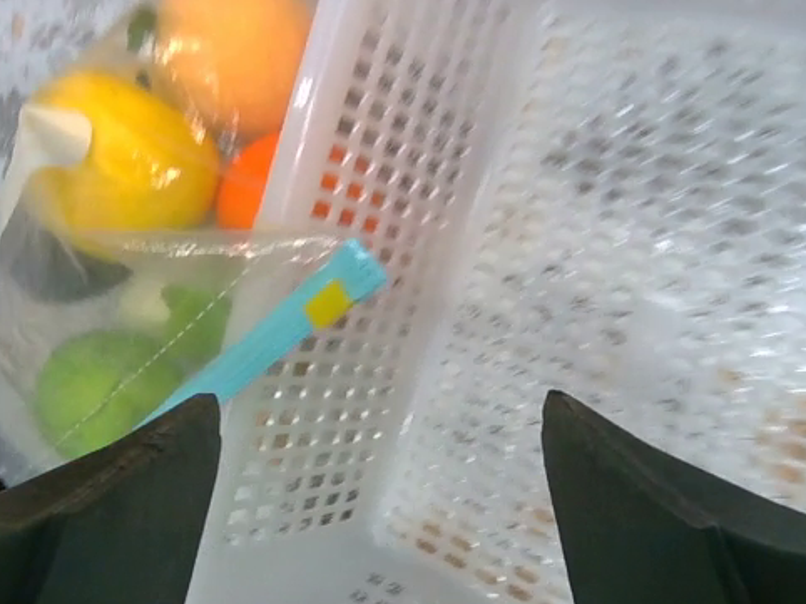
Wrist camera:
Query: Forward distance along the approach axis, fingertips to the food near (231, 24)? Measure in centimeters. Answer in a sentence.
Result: The remaining forward travel before the fingers are even with the food near (231, 24) is 18.0 centimeters.
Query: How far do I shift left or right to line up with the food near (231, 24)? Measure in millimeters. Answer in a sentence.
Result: For the fingers to line up with the food near (231, 24), the hand should shift 62 millimeters to the left.
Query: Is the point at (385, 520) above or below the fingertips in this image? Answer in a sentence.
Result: The point at (385, 520) appears below the fingertips in the image.
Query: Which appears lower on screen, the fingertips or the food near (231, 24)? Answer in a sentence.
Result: The fingertips are lower in the 2D image.
